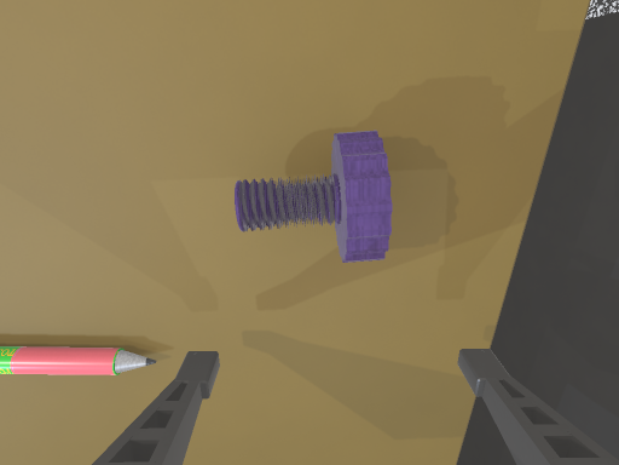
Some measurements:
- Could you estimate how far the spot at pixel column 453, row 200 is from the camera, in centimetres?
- Roughly 13.0 centimetres from the viewpoint.
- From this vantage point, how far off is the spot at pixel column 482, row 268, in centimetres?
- That's 14.0 centimetres.
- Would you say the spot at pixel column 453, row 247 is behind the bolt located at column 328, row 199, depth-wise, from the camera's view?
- yes
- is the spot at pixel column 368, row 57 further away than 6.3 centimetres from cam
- yes
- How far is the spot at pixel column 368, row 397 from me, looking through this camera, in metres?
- Its depth is about 0.162 metres.
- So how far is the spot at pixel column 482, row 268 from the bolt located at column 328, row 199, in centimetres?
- ~7.7 centimetres
